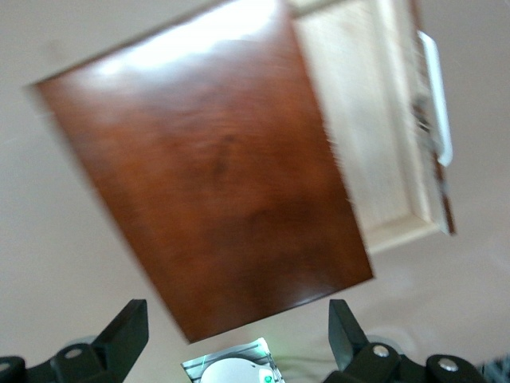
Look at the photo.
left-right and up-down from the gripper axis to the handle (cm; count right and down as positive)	20.1, -16.3
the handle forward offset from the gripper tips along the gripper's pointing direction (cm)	18.0
